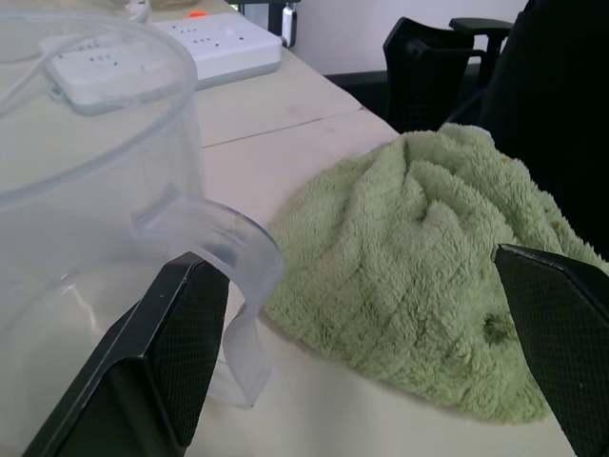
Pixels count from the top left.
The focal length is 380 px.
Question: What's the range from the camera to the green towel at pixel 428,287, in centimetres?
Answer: 13.4 cm.

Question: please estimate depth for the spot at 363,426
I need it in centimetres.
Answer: 13.8 cm.

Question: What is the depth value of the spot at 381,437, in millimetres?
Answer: 136 mm.

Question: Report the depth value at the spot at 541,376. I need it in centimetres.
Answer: 7.7 cm.

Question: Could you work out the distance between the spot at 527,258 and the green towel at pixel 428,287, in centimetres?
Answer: 5.3 cm.

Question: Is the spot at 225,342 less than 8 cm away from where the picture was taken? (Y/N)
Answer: N.

